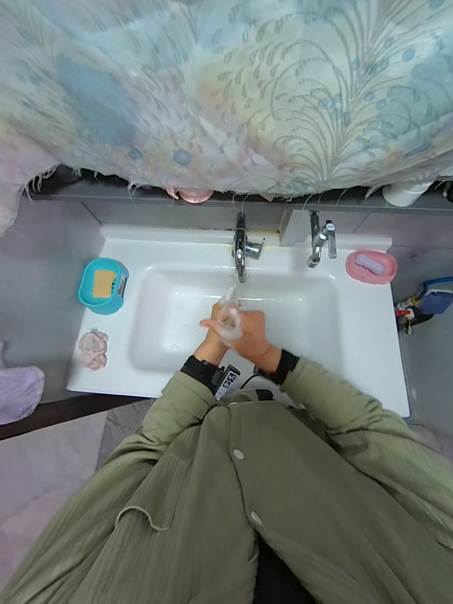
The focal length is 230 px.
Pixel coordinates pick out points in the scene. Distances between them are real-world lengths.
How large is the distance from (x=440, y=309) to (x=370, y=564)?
1250mm

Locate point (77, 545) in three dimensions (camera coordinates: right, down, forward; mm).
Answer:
(-130, 213, 201)

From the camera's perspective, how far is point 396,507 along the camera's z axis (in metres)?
0.242

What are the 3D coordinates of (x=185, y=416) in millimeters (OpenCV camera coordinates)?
(-69, 194, 388)

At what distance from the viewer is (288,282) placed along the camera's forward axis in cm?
76.9

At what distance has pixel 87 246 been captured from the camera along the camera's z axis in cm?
68.8

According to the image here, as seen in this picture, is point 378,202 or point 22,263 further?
point 22,263

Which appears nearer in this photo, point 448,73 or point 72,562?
point 72,562

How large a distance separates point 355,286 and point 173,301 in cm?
58.7

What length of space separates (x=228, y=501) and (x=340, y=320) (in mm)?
573

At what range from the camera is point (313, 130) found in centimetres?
27.5

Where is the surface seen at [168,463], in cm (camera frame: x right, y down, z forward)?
(-7.5, 20.9, 29.7)

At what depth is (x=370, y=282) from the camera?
68.3 centimetres

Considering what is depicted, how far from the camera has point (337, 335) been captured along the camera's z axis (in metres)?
0.673

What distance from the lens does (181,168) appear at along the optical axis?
339 millimetres

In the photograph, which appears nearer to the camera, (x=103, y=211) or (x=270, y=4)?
(x=270, y=4)

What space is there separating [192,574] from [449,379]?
136.5cm

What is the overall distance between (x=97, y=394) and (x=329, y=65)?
0.834 m

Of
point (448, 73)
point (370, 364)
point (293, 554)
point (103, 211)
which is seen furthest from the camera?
point (103, 211)

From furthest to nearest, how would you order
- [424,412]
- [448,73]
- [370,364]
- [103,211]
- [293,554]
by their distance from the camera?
[424,412], [103,211], [370,364], [448,73], [293,554]

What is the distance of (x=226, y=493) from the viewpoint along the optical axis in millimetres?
240

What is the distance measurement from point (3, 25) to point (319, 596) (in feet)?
1.817

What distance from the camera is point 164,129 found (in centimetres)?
29.0
